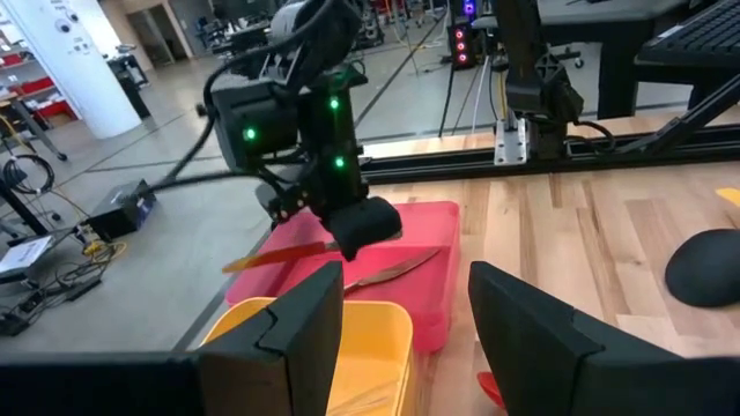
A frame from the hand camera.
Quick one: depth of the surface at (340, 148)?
0.36 meters
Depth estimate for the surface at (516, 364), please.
0.08 meters
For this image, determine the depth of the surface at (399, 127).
3.10 meters
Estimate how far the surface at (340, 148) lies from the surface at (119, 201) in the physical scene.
3.02 meters
